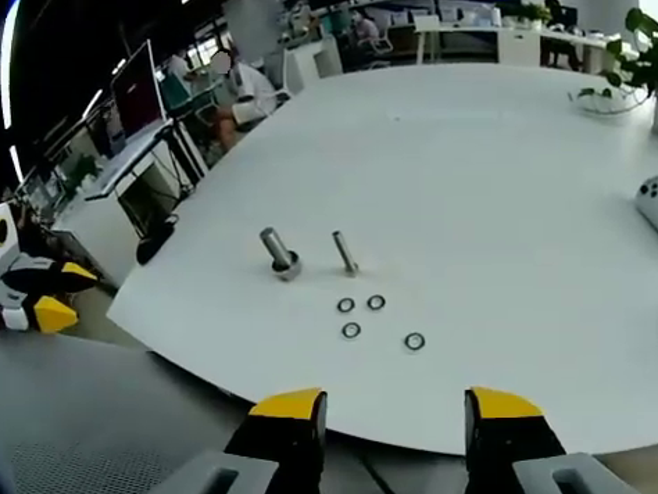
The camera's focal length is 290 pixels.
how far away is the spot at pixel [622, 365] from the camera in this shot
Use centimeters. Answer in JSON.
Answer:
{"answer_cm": 14.4}
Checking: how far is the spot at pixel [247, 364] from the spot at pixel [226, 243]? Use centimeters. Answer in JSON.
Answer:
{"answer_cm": 23.0}
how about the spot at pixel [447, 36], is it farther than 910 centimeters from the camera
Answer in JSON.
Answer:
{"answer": false}
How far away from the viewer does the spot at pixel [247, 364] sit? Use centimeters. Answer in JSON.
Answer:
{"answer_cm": 29.3}
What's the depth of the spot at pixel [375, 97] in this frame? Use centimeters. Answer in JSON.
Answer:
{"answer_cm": 75.1}
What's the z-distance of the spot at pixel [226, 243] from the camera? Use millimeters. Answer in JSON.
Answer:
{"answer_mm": 465}
